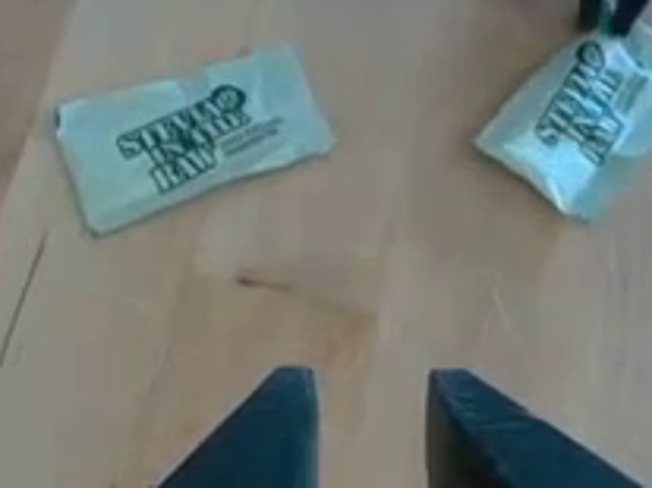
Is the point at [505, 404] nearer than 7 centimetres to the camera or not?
No

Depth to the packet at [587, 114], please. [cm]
Approx. 25.5 centimetres

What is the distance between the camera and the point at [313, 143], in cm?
Approx. 24.5 centimetres

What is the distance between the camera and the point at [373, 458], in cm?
Approx. 21.6 centimetres

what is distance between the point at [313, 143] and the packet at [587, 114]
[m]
Approx. 0.069 metres

